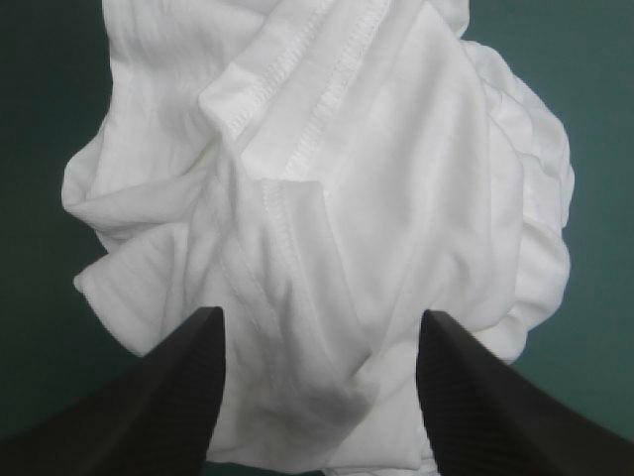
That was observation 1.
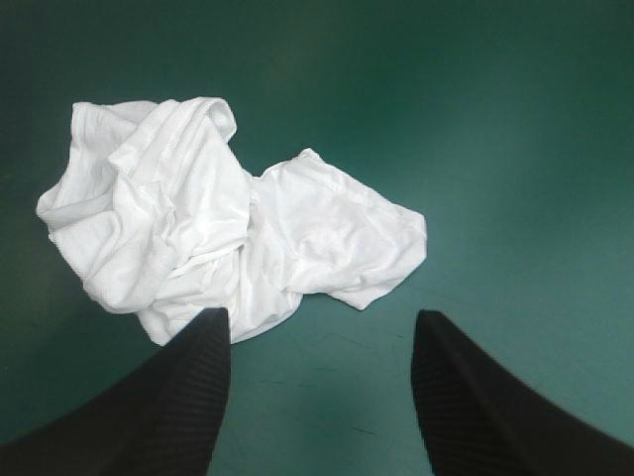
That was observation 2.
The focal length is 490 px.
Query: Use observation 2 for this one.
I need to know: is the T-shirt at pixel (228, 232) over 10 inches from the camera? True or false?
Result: true
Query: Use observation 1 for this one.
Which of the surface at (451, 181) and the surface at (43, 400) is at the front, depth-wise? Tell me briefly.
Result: The surface at (451, 181), I think.
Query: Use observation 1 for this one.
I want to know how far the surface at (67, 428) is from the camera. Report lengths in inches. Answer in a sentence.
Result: The depth is 2.7 inches.
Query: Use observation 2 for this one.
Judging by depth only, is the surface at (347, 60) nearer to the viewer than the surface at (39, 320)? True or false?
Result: false
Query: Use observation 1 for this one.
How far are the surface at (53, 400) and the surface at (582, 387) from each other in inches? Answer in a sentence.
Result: They're about 9.8 inches apart.
